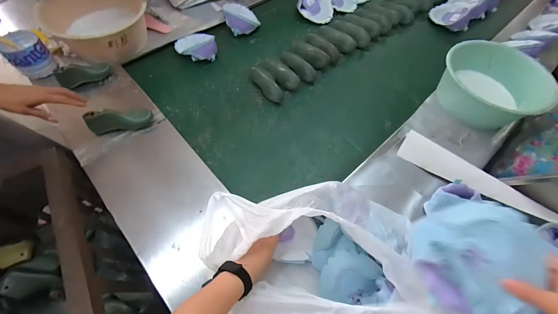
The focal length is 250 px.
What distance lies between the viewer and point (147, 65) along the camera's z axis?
0.866 metres

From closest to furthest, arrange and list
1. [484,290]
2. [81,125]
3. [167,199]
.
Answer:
1. [484,290]
2. [167,199]
3. [81,125]

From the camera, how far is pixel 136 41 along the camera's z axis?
2.715ft

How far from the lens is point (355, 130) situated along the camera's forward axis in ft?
2.648

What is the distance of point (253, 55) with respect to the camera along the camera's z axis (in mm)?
948

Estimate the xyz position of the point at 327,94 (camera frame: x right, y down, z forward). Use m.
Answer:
(0.168, -0.217, 0.868)

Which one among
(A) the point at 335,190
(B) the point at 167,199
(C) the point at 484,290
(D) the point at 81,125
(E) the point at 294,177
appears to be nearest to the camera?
(C) the point at 484,290

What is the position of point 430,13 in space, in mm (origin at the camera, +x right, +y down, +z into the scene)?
(690, -657, 1147)

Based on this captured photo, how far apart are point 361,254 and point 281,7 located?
1036 mm

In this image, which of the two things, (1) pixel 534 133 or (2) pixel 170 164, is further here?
(1) pixel 534 133

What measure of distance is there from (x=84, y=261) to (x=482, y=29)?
160.3 cm

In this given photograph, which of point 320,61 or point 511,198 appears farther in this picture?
point 320,61

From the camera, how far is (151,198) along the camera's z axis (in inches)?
23.80

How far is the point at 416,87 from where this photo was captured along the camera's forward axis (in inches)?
35.50

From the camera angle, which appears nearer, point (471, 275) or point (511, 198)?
point (471, 275)

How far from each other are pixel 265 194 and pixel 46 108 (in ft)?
2.189

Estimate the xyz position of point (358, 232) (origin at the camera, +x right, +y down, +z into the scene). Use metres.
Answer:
(0.137, 0.129, 0.430)

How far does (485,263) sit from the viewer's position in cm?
33.5

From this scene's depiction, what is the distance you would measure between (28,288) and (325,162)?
0.982 metres

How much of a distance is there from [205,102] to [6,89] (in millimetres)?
440

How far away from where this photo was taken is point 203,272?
1.871 ft

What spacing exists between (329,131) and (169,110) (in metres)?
0.502

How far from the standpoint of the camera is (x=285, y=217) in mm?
454
